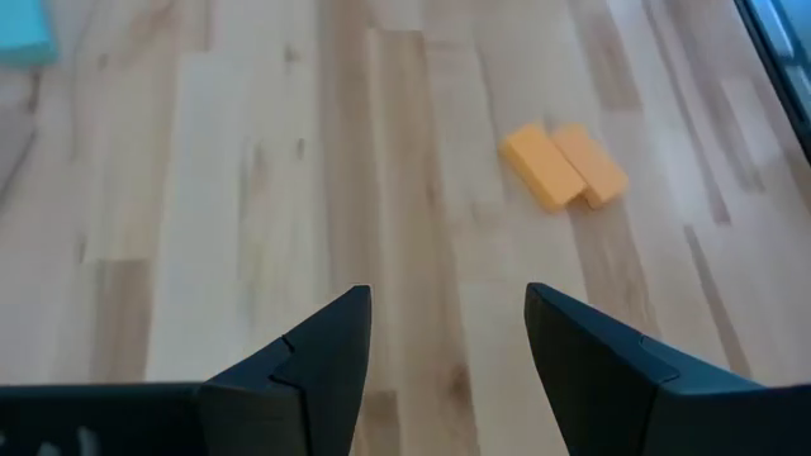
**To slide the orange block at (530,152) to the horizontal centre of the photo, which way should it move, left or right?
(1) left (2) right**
(1)

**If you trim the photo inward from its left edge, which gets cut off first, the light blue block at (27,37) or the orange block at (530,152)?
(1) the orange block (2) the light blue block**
(2)

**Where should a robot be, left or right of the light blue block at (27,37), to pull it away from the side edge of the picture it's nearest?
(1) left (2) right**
(2)

